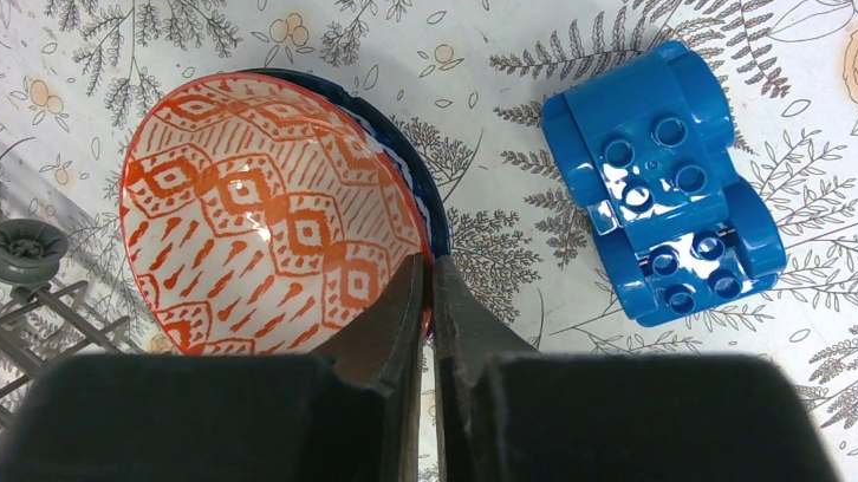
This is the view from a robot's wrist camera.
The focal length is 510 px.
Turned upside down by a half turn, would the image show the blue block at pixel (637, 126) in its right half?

no

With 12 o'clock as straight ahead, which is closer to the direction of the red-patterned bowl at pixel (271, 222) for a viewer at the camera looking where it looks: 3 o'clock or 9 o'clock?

9 o'clock

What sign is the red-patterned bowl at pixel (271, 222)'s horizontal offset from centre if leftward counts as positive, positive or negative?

positive

